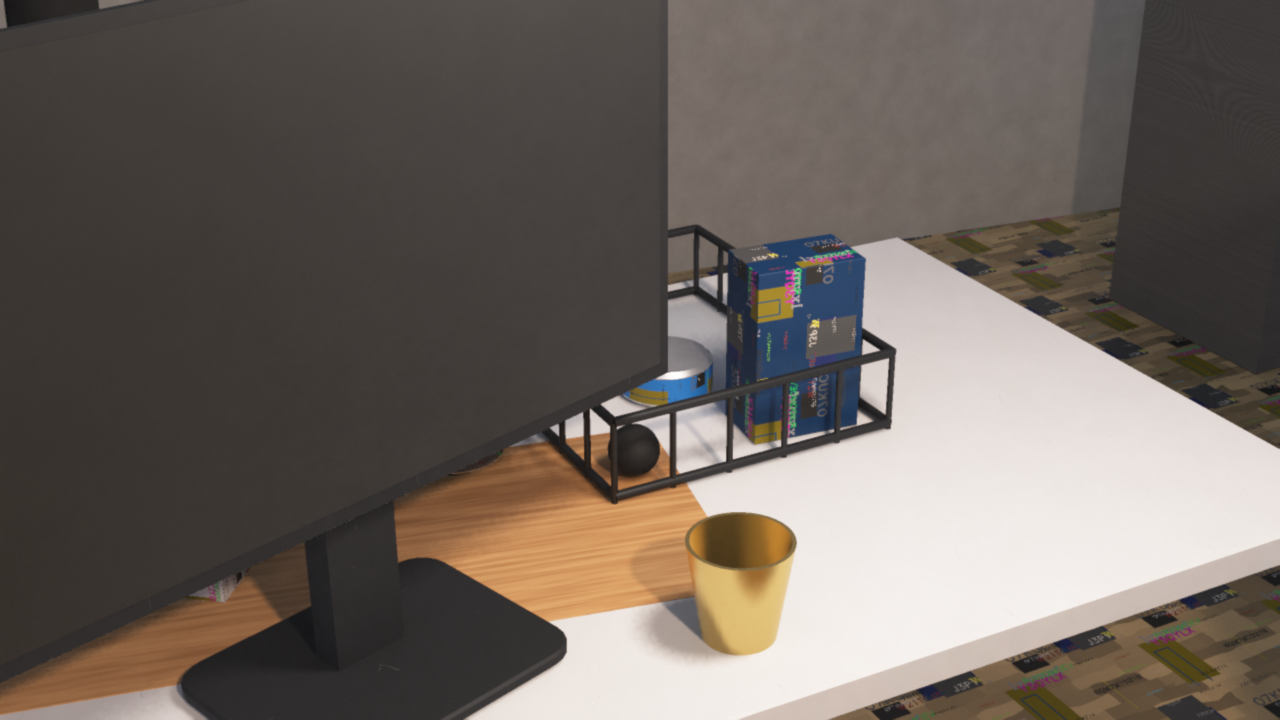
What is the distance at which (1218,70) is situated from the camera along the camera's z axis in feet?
11.16

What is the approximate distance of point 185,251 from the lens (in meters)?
0.92

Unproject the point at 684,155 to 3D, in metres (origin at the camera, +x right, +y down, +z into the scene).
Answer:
(0.102, -0.471, 3.889)

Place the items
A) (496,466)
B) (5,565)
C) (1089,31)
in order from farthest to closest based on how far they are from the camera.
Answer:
(1089,31), (496,466), (5,565)

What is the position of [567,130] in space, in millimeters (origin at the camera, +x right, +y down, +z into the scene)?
(-48, -151, 1111)

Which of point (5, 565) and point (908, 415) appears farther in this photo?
point (908, 415)

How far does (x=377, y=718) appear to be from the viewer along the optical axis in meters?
1.07

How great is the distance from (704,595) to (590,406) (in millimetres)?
166

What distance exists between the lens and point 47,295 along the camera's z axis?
2.859ft

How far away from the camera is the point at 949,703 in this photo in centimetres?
249.6

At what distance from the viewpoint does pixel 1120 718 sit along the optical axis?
2.46 metres

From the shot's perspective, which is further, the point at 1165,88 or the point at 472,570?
the point at 1165,88

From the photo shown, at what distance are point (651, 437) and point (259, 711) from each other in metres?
0.41

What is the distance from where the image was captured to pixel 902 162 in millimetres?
4099

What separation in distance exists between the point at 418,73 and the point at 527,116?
0.10 meters

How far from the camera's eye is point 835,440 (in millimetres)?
1420

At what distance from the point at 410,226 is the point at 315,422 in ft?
0.44
